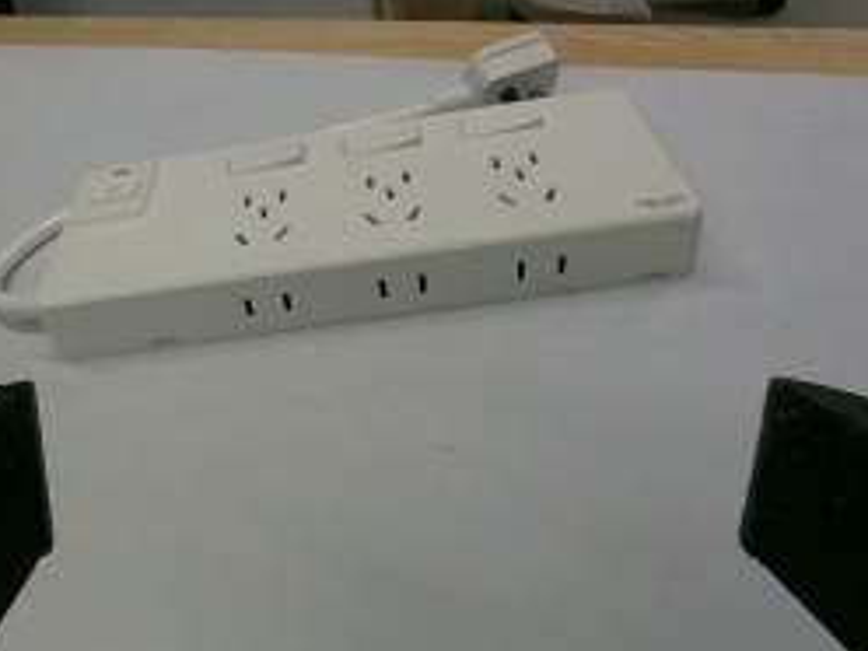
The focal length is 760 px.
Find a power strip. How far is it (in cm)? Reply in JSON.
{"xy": [516, 201], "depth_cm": 24.5}
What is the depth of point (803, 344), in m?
0.214
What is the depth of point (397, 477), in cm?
20.4
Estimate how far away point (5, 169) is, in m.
0.376
